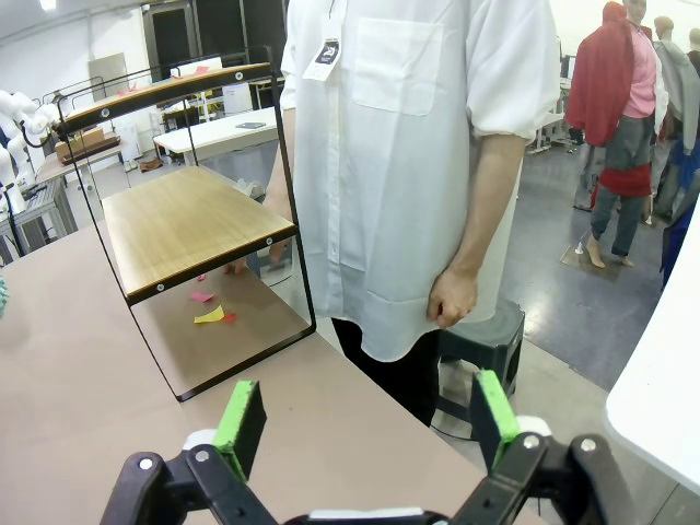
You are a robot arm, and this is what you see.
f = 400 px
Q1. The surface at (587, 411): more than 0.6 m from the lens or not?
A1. yes

